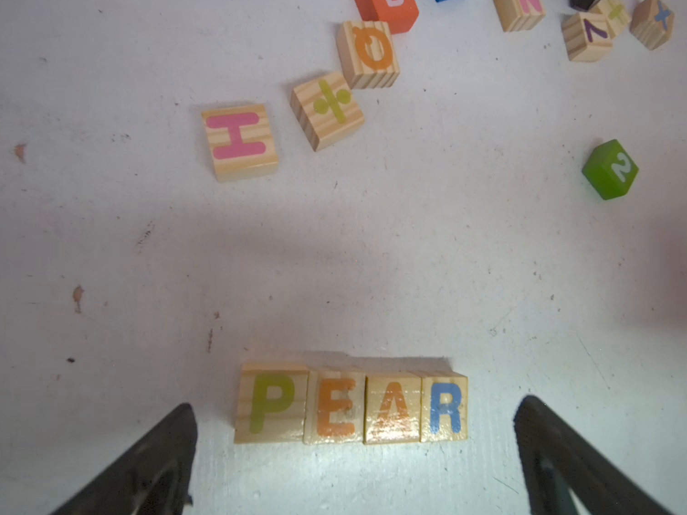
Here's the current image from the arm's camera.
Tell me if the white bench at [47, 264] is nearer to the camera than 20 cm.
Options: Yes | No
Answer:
Yes
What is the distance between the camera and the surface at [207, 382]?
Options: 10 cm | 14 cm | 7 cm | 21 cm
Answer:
14 cm
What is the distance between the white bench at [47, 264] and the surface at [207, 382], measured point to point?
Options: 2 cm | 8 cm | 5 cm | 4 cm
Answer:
8 cm
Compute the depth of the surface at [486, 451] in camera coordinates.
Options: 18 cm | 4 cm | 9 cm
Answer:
18 cm
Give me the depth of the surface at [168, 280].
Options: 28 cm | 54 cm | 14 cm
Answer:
14 cm
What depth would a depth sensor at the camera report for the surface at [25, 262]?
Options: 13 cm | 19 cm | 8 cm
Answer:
13 cm
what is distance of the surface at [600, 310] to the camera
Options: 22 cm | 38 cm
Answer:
22 cm
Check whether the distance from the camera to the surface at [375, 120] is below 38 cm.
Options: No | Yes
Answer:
Yes
